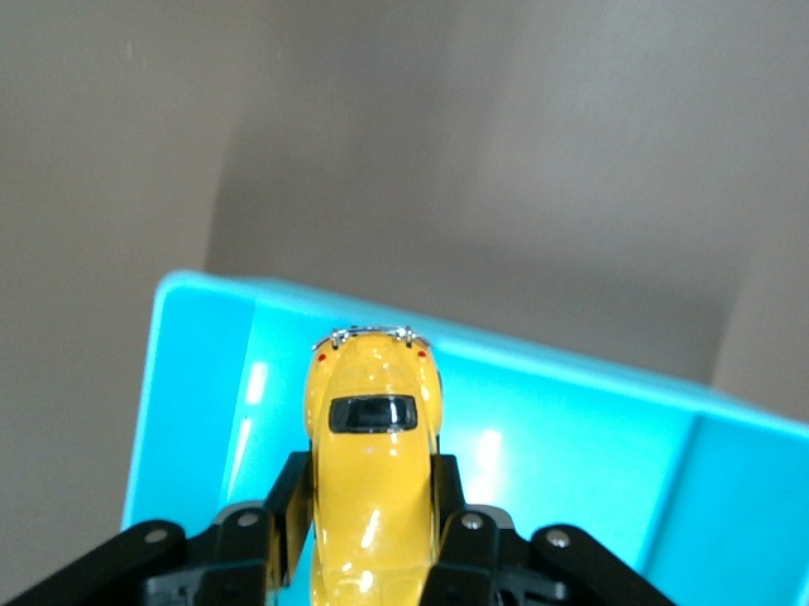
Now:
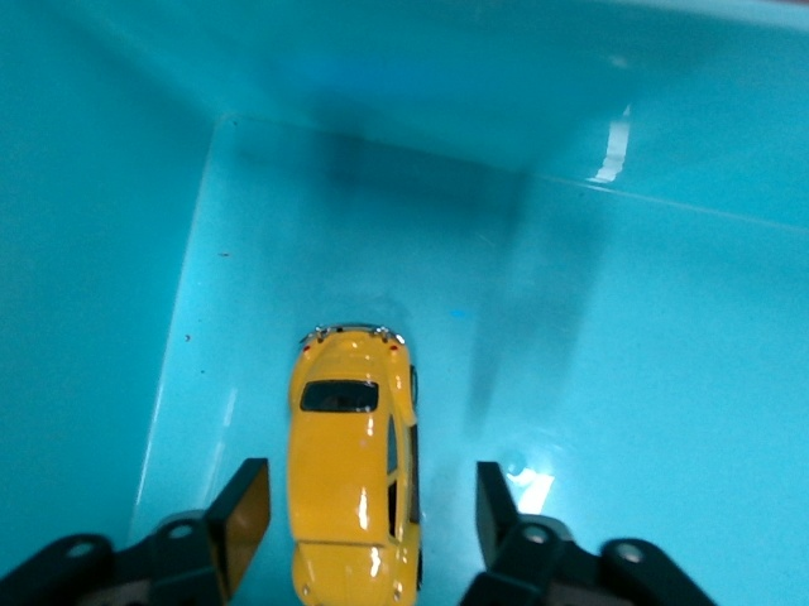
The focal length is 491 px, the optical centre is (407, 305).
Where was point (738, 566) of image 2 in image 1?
hidden
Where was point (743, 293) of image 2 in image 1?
[572, 391]
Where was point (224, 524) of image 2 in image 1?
on the gripper
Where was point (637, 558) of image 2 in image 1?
on the gripper
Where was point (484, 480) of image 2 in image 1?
on the gripper
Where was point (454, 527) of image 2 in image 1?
hidden
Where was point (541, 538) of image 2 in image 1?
on the gripper
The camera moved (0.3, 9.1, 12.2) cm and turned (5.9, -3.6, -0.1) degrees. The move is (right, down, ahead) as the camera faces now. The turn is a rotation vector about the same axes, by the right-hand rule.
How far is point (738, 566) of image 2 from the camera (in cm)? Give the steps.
Same point in image 1: hidden, so can't triangulate
Depth ≈ 17.7 cm
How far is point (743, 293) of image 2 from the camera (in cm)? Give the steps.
Same point in image 1: (572, 391)
Lens distortion: small
With the camera's turn undone = (572, 391) rotated by (-5.9, 3.6, 0.1) degrees = (611, 447)
Shift in y = 447 − 293 = 154 px
Pixels from centre = 447 − 305 = 142 px
Depth = (focal length × move down − pixels from centre × move ahead) ÷ shift = (491 × 9.1 − 142 × 12.2) ÷ 154 = (4468.1 − 1732.4) ÷ 154 = 2735.7 ÷ 154 = 17.8 cm
